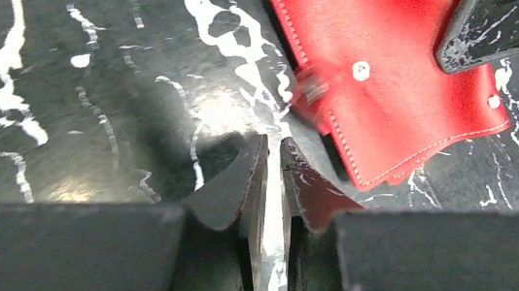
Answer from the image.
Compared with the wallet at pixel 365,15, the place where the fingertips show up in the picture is lower.
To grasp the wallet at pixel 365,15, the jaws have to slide right.
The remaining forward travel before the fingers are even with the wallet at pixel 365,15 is 60mm.
